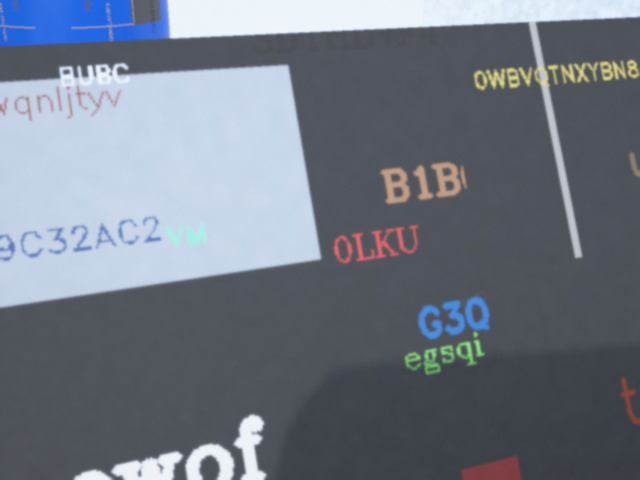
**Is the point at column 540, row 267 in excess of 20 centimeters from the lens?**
no

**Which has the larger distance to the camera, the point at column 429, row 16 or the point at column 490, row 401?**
the point at column 429, row 16

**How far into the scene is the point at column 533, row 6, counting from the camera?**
426.2 centimeters

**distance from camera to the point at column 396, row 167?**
10.0 centimeters

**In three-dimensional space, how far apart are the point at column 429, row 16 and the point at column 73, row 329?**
536.1 centimeters

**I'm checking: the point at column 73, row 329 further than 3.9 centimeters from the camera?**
yes

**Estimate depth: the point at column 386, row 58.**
10.2 centimeters

